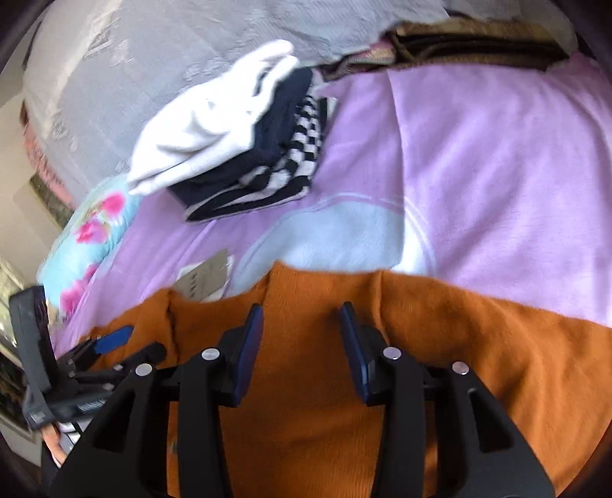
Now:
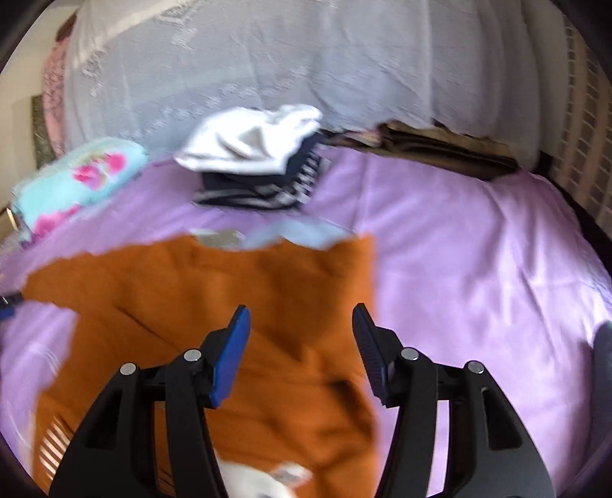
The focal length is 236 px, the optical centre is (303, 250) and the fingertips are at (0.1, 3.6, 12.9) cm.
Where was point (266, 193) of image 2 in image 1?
[251, 182]
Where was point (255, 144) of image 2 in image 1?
[195, 130]
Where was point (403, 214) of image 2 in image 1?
[472, 147]
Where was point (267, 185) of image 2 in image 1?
[251, 171]
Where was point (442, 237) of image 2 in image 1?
[542, 178]
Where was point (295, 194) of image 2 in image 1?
[294, 166]
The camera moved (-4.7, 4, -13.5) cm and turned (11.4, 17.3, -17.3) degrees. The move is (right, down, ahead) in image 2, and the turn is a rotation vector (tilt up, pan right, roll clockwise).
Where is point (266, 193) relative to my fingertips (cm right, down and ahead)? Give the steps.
Match in image 1: (251, 182)
Lens distortion: small
Without the rotation = (251, 182) rotated by (-11.4, -17.3, 17.3) degrees = (192, 202)
Parallax in x = 192 - 266 = -74 px
Pixels from centre = 192 - 303 = -111 px
Depth = (focal length * move right - pixels from centre * move ahead) / parallax = (236 * (-4.7) - (-111) * (-13.5)) / (-74) = (-1109.2 - 1498.5) / (-74) = -2607.7 / (-74) = 35.2 cm
Right of the camera ≈ -5.6 cm
Down from the camera ≈ -8.7 cm
From the fingertips = (right, down, depth) - fingertips = (-5.6, -8.7, 35.2) - (0.1, 3.6, 12.9) = (-5.7, -12.3, 22.3) cm
If I closed now, would that point be between the fingertips? no
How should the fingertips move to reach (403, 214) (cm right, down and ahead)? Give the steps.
Match in image 1: (472, 147)
Lens distortion: too large to triangulate
Depth by eye ≈ 32.9 cm
Right of the camera ≈ 15.1 cm
Down from the camera ≈ -5.3 cm
From the fingertips = (right, down, depth) - fingertips = (15.1, -5.3, 32.9) - (0.1, 3.6, 12.9) = (15.0, -8.9, 20.0) cm
If I closed now, would that point be between the fingertips? no
